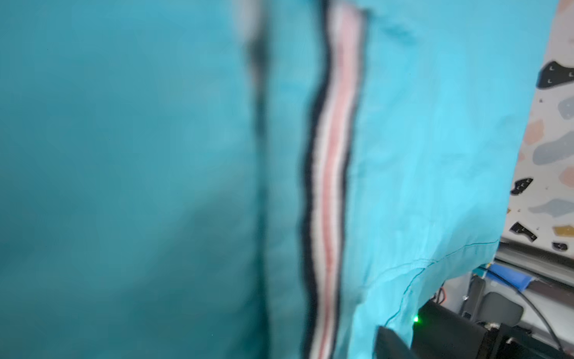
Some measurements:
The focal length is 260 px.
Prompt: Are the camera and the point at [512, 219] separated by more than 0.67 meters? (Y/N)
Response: N

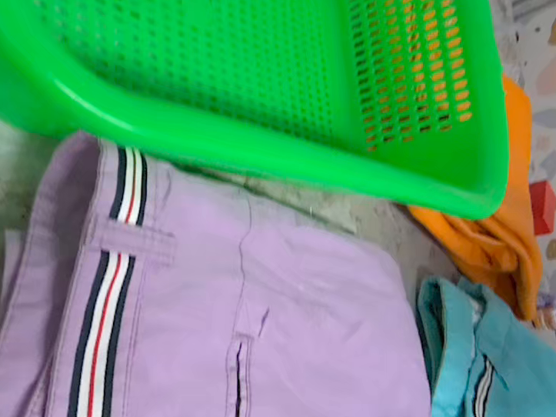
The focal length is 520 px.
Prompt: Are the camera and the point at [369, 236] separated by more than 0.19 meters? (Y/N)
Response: Y

